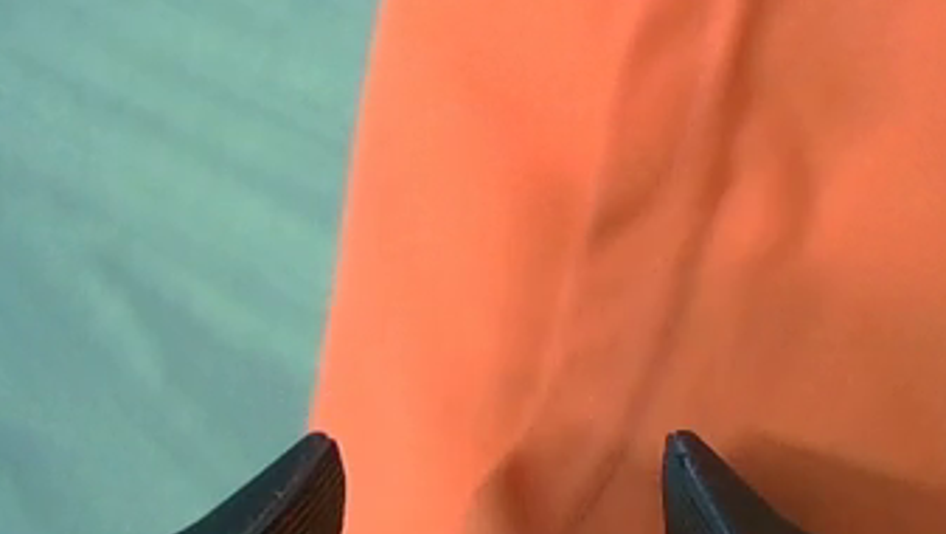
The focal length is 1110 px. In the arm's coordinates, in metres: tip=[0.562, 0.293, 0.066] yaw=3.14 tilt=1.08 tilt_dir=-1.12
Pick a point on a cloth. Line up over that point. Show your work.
Cloth: pixel (899, 60)
Spot straight below the gripper: (627, 443)
Offset right in the picture: about 0.046 m
Offset up in the picture: about 0.051 m
Picture right, in the arm's axes = (cos(yaw), sin(yaw)) = (cos(3.14), sin(3.14)) = (-1.000, 0.002)
Picture up, in the arm's axes = (-sin(yaw), cos(yaw)) = (-0.002, -1.000)
Move = offset right * picture right + offset up * picture up = 0.046 * (-1.000, 0.002) + 0.051 * (-0.002, -1.000) = (-0.046, -0.051) m
Goal = tip + move = (0.562, 0.293) + (-0.046, -0.051) = (0.516, 0.242) m
Distance to move = sqrt((-0.046)^2 + (-0.051)^2) = 0.069 m
Lined up before the move (within 0.02 m)? 0.069 >= 0.02, so no
